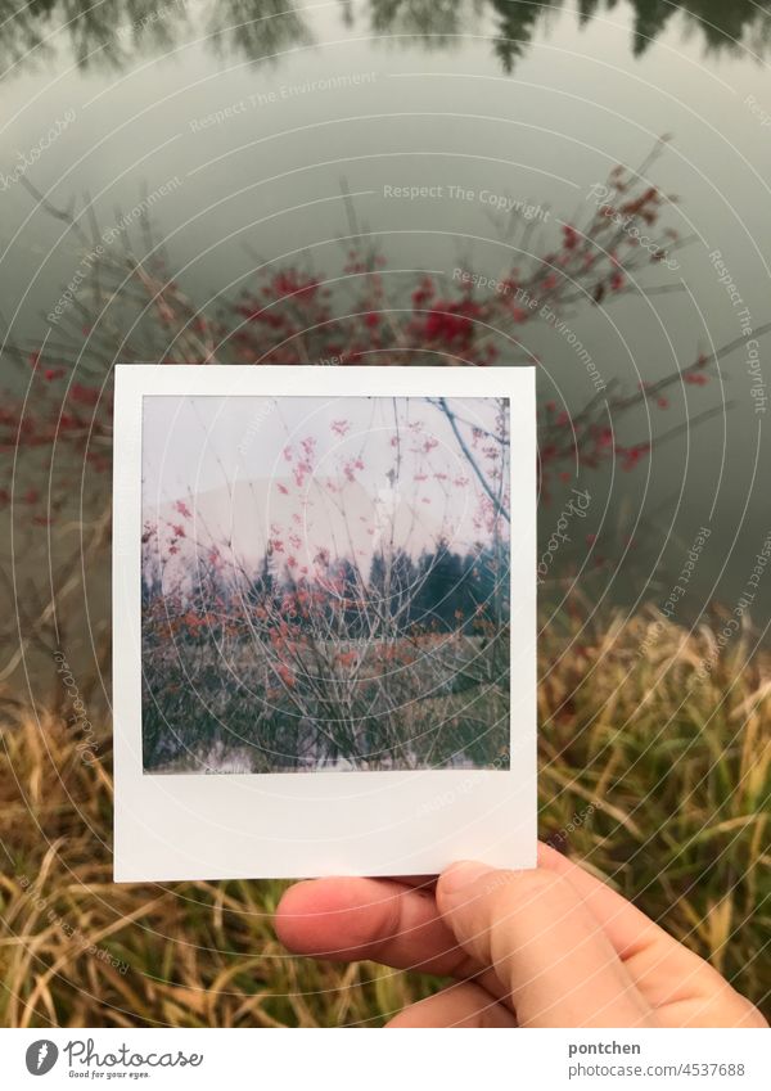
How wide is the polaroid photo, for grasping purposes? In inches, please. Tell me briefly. Around 3.4 inches, I'd say.
